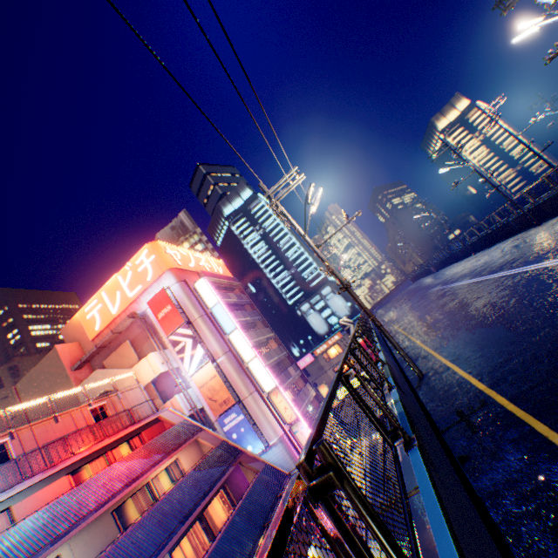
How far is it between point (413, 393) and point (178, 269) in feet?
89.3

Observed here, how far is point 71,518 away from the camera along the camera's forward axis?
12.9 meters

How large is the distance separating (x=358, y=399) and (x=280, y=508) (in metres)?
2.72

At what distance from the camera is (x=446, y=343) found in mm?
11078

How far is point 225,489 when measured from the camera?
19297 mm

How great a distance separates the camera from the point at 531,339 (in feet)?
22.6

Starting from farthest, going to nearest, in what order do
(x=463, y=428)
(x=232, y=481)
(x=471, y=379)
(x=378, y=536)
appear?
(x=232, y=481)
(x=471, y=379)
(x=463, y=428)
(x=378, y=536)

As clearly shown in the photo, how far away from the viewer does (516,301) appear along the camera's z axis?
390 inches

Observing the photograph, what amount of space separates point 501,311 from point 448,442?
6703 mm

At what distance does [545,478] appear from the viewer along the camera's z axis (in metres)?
3.61

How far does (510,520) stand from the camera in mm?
3438

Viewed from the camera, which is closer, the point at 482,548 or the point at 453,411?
the point at 482,548

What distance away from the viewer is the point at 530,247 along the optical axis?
15953 millimetres

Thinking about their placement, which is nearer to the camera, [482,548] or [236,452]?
[482,548]

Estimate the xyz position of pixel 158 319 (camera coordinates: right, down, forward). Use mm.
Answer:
(-12281, 4123, 28375)

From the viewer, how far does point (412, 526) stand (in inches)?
90.8

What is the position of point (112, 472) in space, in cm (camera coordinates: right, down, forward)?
(-957, 1107, 1600)

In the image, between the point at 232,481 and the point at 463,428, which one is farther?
the point at 232,481

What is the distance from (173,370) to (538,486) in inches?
1154

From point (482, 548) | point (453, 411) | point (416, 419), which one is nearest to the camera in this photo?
point (482, 548)

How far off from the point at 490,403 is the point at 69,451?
865 inches

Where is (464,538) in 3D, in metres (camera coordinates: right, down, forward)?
(1.59, 2.23, 2.40)

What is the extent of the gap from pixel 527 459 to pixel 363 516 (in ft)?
14.1
